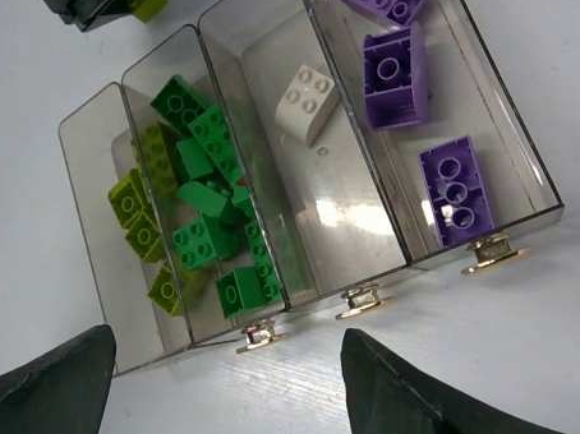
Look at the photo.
Need the farther of the white lego at pixel column 308, row 101 and the dark green lego at pixel column 178, row 101 from the camera.
dark green lego

Estimate the white lego at pixel column 308, row 101's real width, not how big it looks in the image. In mm, please. Just the number.
36

How far off is the purple brick at pixel column 456, row 193 from whoever took this picture? In mm, please. Just the number.
313

